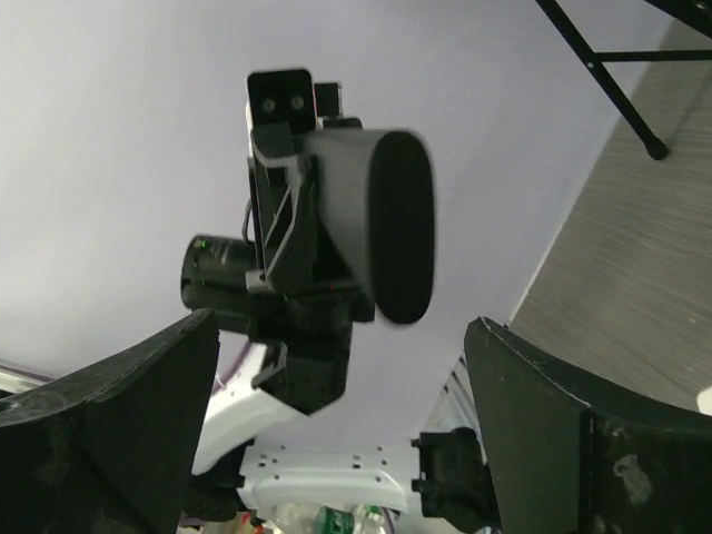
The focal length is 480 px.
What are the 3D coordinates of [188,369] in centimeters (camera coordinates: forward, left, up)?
(12.0, 4.2, -2.6)

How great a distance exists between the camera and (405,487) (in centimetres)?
48.5

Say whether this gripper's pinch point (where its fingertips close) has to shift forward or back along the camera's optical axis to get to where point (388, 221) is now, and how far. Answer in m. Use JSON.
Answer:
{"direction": "back", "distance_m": 0.056}

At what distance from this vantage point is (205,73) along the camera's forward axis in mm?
657

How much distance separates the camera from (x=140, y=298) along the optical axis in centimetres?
74.2

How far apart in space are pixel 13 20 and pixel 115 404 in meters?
0.752

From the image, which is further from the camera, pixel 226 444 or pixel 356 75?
pixel 356 75

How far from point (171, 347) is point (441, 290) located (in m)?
0.696

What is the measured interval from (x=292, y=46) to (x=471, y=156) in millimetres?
301

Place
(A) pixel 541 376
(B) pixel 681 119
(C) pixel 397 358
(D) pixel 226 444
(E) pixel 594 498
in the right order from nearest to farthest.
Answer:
(E) pixel 594 498 < (A) pixel 541 376 < (D) pixel 226 444 < (B) pixel 681 119 < (C) pixel 397 358

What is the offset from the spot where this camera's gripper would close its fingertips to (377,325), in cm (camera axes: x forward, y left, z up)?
(64.0, -4.0, -7.8)

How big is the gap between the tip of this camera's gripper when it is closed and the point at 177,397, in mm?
54

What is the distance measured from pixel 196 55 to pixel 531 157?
50.3cm

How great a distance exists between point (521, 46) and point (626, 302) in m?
0.388

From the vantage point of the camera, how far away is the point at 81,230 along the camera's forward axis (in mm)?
703

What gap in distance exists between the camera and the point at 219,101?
669 mm

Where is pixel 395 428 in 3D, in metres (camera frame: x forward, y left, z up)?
(0.853, -0.070, -0.288)

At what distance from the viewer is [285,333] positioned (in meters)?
0.350

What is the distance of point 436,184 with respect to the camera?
2.392 ft

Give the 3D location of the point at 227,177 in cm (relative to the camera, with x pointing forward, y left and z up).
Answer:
(70.0, 18.8, 13.1)

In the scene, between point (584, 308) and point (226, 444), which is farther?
point (584, 308)

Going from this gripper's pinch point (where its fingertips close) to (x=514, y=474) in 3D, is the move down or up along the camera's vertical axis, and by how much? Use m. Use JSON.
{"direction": "down", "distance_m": 0.028}

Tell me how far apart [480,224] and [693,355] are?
0.372m

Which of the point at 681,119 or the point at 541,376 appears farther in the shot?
the point at 681,119

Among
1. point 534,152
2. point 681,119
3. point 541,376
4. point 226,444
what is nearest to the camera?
point 541,376

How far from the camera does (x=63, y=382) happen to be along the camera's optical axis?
0.295ft

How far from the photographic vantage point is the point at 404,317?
0.323 feet
